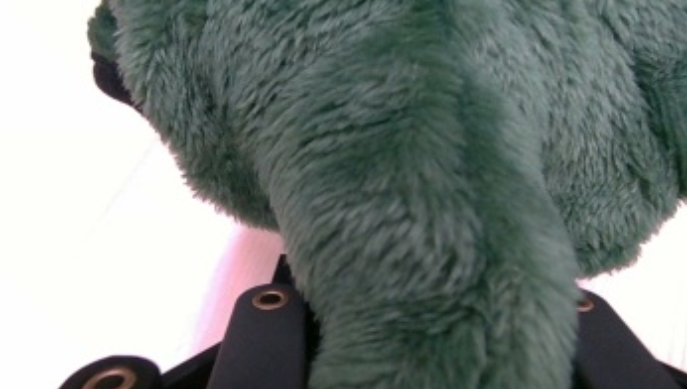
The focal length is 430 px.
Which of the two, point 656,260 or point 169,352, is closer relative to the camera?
point 169,352

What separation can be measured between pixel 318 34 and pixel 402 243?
0.122ft

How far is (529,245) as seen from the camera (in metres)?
0.062

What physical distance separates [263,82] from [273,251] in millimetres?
136

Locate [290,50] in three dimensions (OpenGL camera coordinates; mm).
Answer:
(-9, 24, -73)

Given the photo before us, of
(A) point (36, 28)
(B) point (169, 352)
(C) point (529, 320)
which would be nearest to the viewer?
(C) point (529, 320)

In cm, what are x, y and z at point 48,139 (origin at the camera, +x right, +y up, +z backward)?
(-14.3, 2.6, -21.4)

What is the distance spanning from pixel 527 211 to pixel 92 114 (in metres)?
0.223

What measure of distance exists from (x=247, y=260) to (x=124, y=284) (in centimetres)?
5.4

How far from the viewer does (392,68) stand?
7.0 cm

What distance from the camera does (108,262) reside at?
194 mm

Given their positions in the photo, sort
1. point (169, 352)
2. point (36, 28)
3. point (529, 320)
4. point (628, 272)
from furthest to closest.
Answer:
point (36, 28) > point (628, 272) > point (169, 352) > point (529, 320)

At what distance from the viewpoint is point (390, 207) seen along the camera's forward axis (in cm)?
6.4

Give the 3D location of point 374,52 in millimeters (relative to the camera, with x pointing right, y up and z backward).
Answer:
(5, 23, -71)

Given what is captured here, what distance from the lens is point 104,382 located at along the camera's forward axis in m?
0.064

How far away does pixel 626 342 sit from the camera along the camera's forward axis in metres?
0.066

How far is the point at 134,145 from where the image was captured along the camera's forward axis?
21.6 centimetres

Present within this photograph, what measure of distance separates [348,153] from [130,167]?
0.177 m

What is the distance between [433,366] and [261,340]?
2.8 cm

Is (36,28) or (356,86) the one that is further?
(36,28)

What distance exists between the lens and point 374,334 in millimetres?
62

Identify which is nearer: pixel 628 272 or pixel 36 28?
pixel 628 272

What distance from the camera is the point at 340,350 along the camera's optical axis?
2.48 inches
